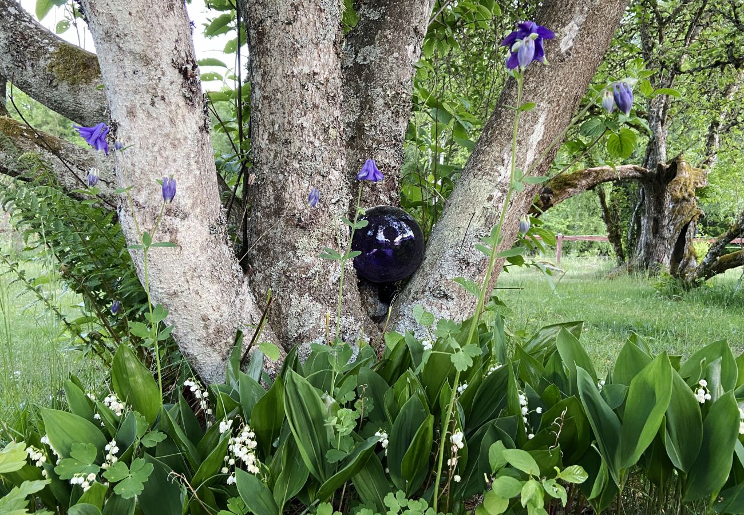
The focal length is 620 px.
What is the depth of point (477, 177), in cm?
145.9
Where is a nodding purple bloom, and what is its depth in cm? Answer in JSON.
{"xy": [527, 44], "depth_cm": 86.6}
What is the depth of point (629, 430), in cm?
93.0
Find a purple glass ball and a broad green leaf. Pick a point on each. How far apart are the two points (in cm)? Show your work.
Purple glass ball: at (387, 245), depth ≈ 139.4 cm
Broad green leaf: at (600, 420), depth ≈ 95.8 cm
Gap in the image plane ≈ 42.2 cm
Depth gap = 139.4 - 95.8 = 43.6 cm
Straight-line distance = sqrt(gap in the image plane^2 + depth gap^2) = sqrt(42.2^2 + 43.6^2) = 60.7 cm
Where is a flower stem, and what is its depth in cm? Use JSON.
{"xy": [503, 209], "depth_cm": 89.3}
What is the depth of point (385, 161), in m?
1.56
